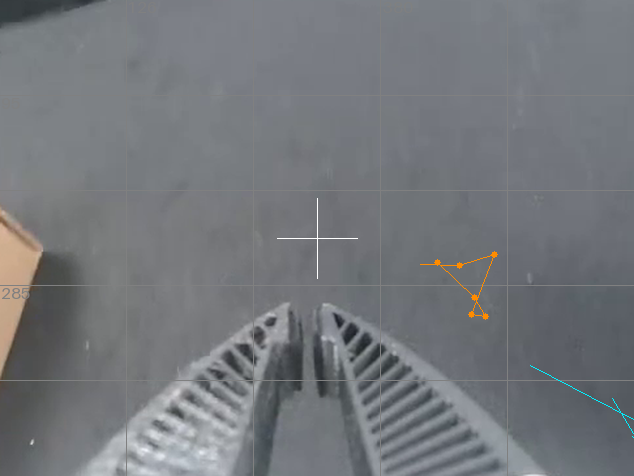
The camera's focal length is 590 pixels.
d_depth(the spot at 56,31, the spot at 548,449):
19.5 cm
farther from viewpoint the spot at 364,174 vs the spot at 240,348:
The spot at 364,174
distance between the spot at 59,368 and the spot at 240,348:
19.0 cm
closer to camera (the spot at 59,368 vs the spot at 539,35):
The spot at 59,368
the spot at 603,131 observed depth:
28.2 cm
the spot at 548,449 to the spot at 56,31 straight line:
39.1 cm
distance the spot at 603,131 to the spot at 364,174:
11.8 cm
